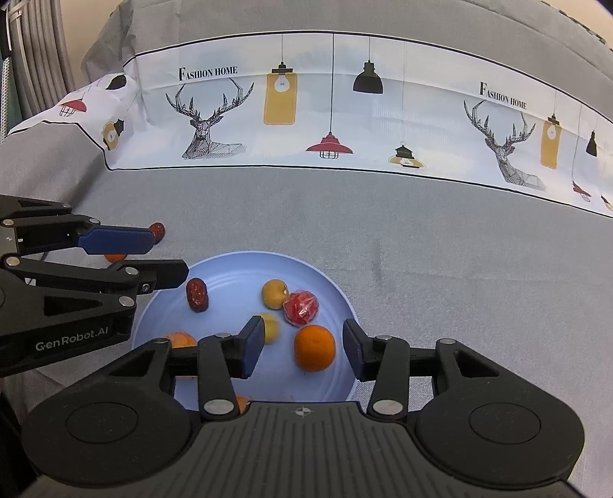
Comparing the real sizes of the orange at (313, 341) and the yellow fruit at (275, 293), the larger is the orange.
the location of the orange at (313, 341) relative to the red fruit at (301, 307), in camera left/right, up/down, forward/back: 1 centimetre to the right, 2 centimetres down and 3 centimetres back
